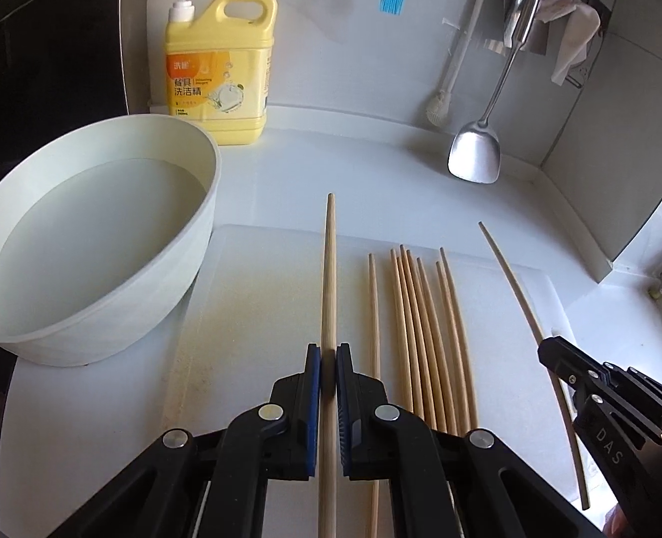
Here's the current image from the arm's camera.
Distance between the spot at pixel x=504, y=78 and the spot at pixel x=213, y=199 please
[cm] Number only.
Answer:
42
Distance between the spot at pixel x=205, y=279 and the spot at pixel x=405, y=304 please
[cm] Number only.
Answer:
16
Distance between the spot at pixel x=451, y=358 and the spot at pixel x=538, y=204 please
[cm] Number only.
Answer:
43
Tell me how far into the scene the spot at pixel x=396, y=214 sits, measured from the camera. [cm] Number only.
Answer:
35
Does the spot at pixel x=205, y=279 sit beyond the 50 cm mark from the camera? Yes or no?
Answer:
No
